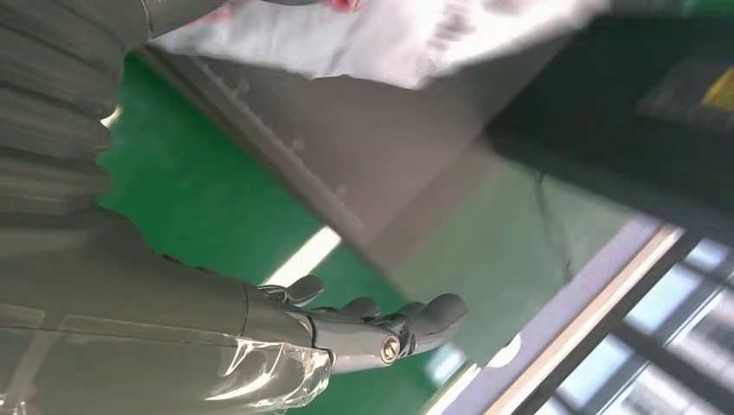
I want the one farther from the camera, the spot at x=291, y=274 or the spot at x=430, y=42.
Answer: spot at x=291, y=274
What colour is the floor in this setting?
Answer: Green
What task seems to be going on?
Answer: A robot seems to be handling white and red plastic-wrapped items at a work surface.
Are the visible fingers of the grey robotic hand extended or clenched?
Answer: Extended
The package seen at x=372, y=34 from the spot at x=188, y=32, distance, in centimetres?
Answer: 8.7
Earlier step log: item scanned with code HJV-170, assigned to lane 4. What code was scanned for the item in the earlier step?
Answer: HJV-170
